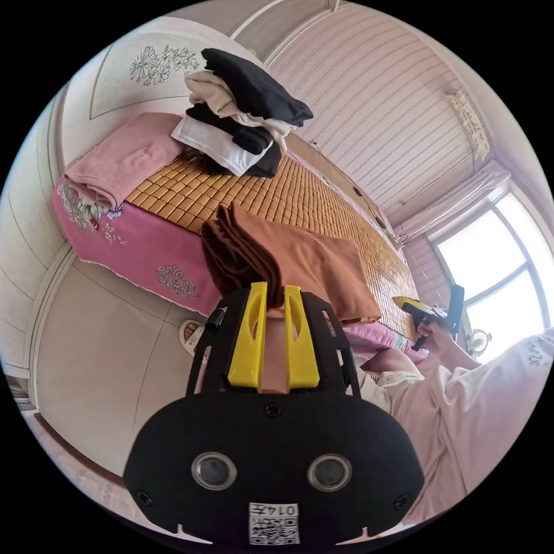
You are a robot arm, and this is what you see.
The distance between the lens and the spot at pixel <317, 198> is 76 centimeters.
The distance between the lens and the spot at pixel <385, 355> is 59 centimeters.
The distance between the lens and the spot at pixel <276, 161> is 47 centimeters.
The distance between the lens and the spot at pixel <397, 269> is 117 centimeters.
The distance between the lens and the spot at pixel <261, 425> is 4 centimeters.
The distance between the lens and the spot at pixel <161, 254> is 32 centimeters.
